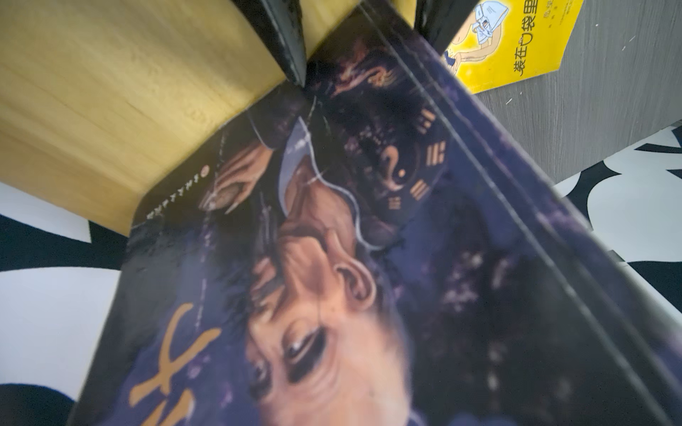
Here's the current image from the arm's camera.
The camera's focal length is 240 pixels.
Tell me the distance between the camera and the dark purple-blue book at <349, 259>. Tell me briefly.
Close to 5.9 centimeters.
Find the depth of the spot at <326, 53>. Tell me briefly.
It's roughly 9.2 centimeters from the lens.
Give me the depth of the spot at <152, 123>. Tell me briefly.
Somewhere near 10.7 centimeters.
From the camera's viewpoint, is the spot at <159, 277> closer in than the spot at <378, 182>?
nope
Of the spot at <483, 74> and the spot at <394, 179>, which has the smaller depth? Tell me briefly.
The spot at <394, 179> sits closer.
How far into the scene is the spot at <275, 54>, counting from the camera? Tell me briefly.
I'd say 7.3 centimeters.
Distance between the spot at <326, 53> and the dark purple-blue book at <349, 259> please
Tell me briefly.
It's about 7.6 centimeters.
